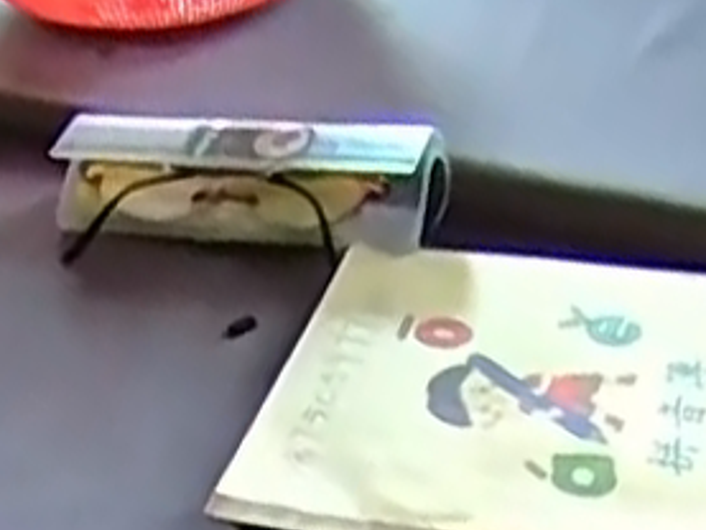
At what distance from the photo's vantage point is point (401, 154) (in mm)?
580

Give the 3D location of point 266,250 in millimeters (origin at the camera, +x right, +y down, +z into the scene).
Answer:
(-33, -5, 602)

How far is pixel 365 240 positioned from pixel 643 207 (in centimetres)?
10.7

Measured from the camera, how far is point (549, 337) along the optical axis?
52.8cm

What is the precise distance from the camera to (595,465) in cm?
47.2

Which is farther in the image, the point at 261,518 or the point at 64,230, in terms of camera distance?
the point at 64,230

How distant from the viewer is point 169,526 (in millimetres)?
485

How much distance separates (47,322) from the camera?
58.6 cm

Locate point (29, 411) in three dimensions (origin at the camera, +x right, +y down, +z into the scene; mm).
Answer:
(-111, 50, 541)

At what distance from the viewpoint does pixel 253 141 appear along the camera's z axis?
0.60 metres

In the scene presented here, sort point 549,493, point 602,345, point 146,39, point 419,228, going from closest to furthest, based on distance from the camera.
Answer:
point 549,493
point 602,345
point 419,228
point 146,39

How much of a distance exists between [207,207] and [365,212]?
6.2cm

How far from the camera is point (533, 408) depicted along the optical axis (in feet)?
1.63

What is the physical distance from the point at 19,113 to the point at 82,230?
0.307 feet

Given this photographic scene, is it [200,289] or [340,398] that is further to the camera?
[200,289]

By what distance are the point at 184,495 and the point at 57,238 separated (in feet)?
0.55

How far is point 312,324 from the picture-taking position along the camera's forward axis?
21.77 inches

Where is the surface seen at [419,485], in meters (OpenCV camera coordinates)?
(0.020, 0.066, 0.471)

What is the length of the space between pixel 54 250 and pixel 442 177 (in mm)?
157

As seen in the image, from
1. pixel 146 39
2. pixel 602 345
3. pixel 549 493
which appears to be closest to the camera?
pixel 549 493

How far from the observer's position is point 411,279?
0.56 meters

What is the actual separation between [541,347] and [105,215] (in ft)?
0.66

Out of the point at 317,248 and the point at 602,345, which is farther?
the point at 317,248
